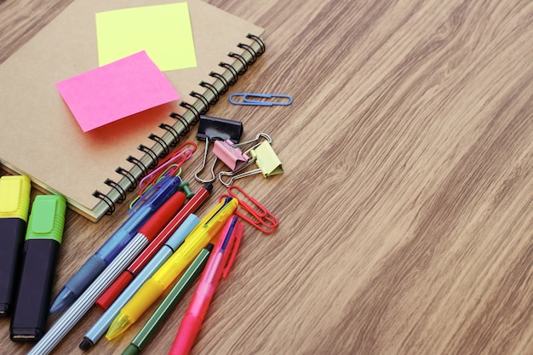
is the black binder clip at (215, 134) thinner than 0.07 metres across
Yes
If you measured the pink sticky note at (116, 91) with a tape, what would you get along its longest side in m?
The length of the pink sticky note at (116, 91) is about 0.07 metres.
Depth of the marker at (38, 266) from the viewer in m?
The depth of the marker at (38, 266) is 0.57 metres.
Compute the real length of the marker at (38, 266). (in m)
The estimate for the length of the marker at (38, 266) is 0.09 metres.
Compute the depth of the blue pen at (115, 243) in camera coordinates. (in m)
The blue pen at (115, 243) appears at a camera distance of 0.58 metres.
